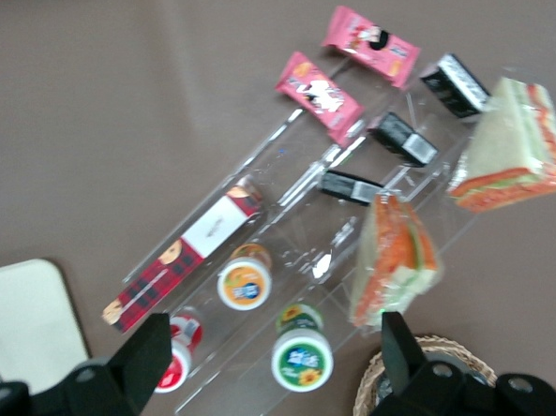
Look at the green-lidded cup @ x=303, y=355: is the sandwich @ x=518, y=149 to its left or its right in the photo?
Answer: Right
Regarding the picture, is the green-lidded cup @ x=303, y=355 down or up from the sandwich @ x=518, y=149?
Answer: Down
